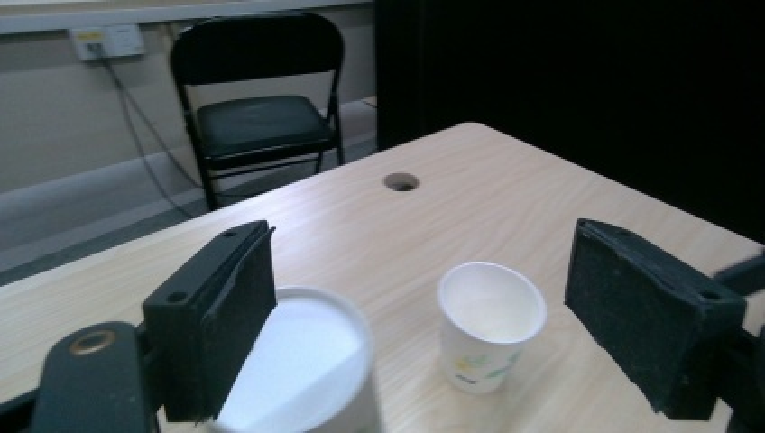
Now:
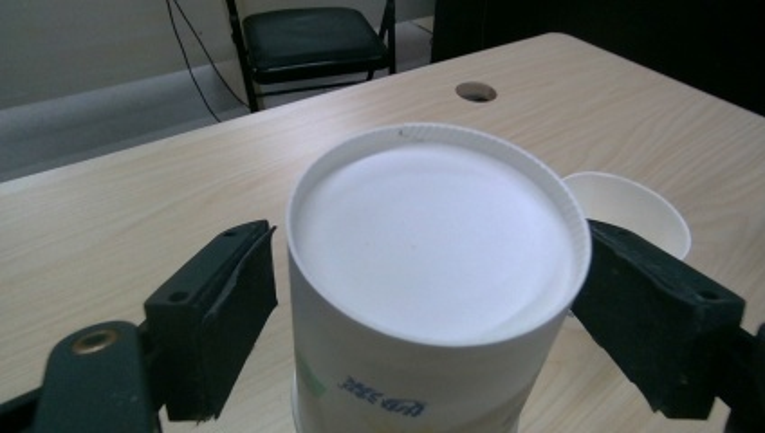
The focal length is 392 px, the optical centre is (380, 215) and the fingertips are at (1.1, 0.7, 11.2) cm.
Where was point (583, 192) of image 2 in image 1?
[472, 279]
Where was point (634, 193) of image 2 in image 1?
[509, 280]
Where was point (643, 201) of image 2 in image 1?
[517, 285]
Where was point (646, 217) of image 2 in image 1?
[519, 297]
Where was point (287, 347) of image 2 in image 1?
out of view
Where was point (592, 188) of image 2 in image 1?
[478, 276]
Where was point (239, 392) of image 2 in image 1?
out of view
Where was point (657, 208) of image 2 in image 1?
[527, 292]
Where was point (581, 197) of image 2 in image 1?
[471, 283]
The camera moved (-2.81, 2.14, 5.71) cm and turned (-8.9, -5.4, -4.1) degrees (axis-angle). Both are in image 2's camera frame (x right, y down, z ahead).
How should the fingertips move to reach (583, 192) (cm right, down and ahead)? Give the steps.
Match in image 1: (472, 279)
Lens distortion: small
With the camera's turn undone = (472, 279) rotated by (8.9, 5.4, 4.1) degrees = (508, 226)
Shift in x = 508 - 583 = -75 px
Pixels from centre = 508 - 380 = 128 px
Depth = (focal length · move right - pixels from centre · move ahead) / shift = (392 · (-2.81) - 128 · 5.71) / (-75) = (-1101.52 - 730.88) / (-75) = -1832.4 / (-75) = 24.4 cm
Right of the camera = (x - centre x) · depth / focal length = (583 - 380) · 24.4 / 392 = 12.6 cm
Down from the camera = (y - centre y) · depth / focal length = (192 - 215) · 24.4 / 392 = -1.4 cm
From the fingertips = (right, down, depth) - fingertips = (12.6, -1.4, 24.4) - (1.1, 0.7, 11.2) = (11.5, -2.1, 13.2) cm
Between the fingers? no
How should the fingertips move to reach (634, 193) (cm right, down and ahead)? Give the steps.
Match in image 1: (509, 280)
Lens distortion: small
With the camera's turn undone = (509, 280) rotated by (8.9, 5.4, 4.1) degrees = (546, 230)
Shift in x = 546 - 634 = -88 px
Pixels from centre = 546 - 380 = 166 px
Depth = (focal length · move right - pixels from centre · move ahead) / shift = (392 · (-2.81) - 166 · 5.71) / (-88) = (-1101.52 - 947.86) / (-88) = -2049.38 / (-88) = 23.3 cm
Right of the camera = (x - centre x) · depth / focal length = (634 - 380) · 23.3 / 392 = 15.1 cm
Down from the camera = (y - centre y) · depth / focal length = (193 - 215) · 23.3 / 392 = -1.3 cm
From the fingertips = (right, down, depth) - fingertips = (15.1, -1.3, 23.3) - (1.1, 0.7, 11.2) = (14.0, -2.0, 12.1) cm
Between the fingers? no
